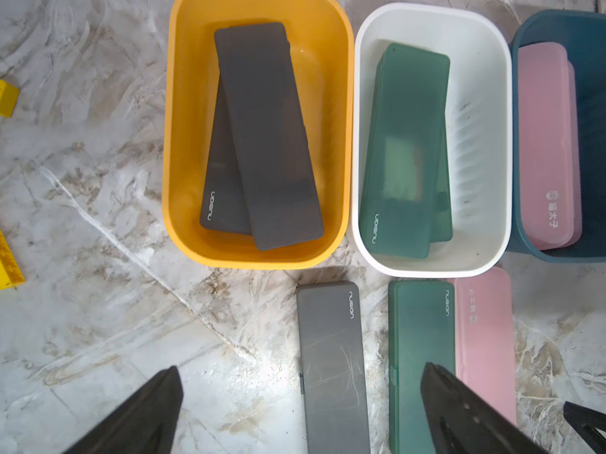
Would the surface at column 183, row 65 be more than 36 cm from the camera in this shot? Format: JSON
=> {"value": false}
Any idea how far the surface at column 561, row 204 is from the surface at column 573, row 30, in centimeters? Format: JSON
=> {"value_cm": 17.1}
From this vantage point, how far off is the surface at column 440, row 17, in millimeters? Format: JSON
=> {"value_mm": 254}
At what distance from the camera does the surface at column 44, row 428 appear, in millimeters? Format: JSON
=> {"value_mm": 253}
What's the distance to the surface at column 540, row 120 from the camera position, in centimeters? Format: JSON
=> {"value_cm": 28.2}
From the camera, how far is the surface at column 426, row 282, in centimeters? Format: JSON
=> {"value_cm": 28.6}
